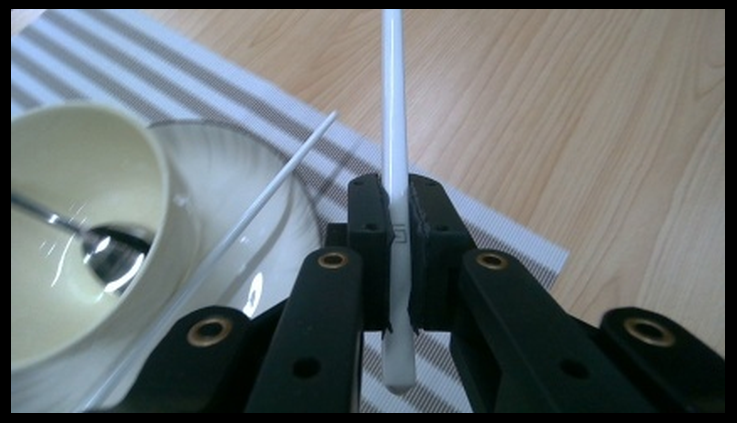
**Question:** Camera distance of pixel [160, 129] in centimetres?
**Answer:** 21.7 centimeters

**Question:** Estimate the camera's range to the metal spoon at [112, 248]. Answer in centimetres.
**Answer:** 18.2 centimeters

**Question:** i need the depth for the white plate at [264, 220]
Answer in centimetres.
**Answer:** 21.6 centimeters

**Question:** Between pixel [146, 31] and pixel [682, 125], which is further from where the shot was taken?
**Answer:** Pixel [146, 31]

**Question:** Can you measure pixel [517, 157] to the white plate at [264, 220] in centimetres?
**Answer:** 16.0 centimeters

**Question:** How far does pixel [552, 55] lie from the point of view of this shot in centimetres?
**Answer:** 25.5 centimeters

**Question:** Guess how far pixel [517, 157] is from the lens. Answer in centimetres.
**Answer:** 22.8 centimeters

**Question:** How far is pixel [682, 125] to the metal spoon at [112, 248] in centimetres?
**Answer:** 33.8 centimeters

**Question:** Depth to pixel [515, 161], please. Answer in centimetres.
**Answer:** 22.8 centimeters

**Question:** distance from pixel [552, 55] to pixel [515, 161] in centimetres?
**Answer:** 9.1 centimeters

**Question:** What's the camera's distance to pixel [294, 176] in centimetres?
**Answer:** 19.8 centimeters

